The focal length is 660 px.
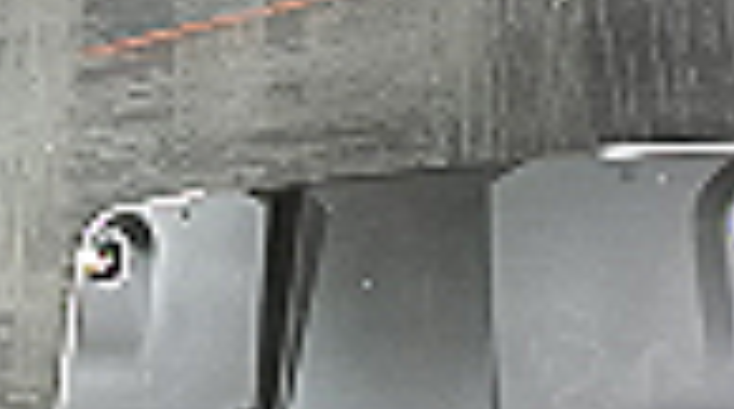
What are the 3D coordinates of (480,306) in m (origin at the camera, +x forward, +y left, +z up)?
(0.508, -0.083, -0.075)

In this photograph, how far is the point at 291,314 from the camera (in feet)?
1.889

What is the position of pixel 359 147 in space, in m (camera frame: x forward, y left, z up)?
(0.838, 0.011, 0.072)

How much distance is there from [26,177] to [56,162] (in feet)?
0.254

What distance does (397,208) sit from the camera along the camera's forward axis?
0.555 m

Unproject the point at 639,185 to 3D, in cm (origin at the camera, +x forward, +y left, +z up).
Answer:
(44.2, -17.3, 1.3)

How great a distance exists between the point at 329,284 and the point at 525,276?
171 mm

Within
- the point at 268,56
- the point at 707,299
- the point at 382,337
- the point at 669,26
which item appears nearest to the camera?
the point at 707,299

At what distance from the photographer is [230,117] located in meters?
0.926

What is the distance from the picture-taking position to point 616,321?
0.441m

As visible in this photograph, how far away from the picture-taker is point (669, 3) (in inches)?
27.78

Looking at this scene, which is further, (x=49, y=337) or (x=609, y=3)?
(x=49, y=337)

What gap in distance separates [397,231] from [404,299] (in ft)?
0.182

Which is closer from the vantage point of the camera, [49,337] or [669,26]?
[669,26]

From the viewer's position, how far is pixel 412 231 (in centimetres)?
54.4

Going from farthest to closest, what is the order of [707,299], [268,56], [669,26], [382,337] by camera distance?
1. [268,56]
2. [669,26]
3. [382,337]
4. [707,299]

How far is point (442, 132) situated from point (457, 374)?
35.8 cm

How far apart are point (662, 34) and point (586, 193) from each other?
13.32 inches

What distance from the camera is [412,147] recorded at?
2.652ft

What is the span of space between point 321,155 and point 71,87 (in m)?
0.505

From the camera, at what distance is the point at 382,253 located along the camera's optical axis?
55.2cm

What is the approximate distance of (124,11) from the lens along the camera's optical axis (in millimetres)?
1032

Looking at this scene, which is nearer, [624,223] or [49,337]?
[624,223]
